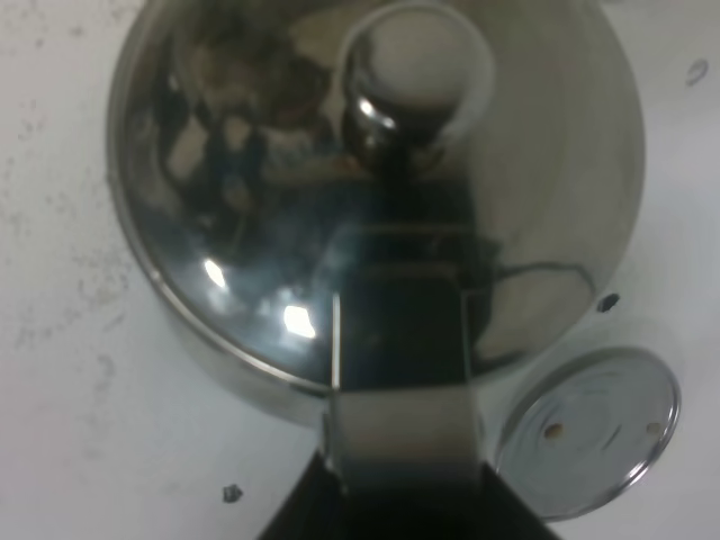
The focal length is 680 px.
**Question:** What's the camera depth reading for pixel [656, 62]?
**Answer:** about 236 millimetres

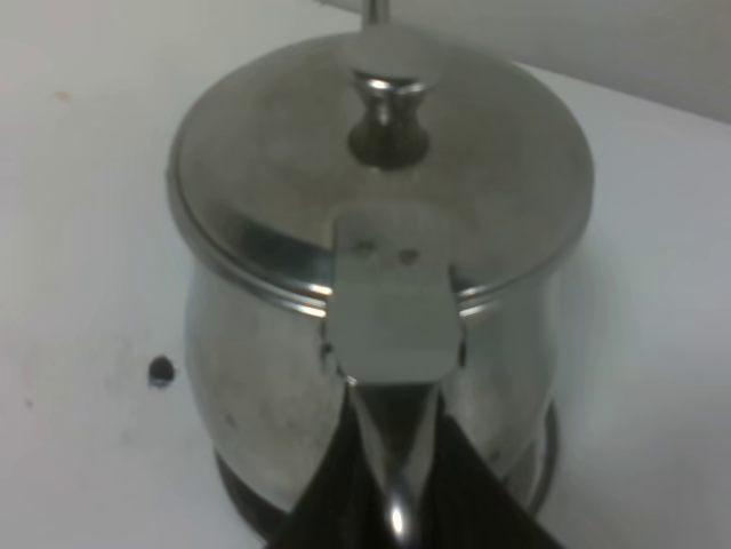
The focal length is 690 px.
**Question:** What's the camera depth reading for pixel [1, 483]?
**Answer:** about 189 millimetres

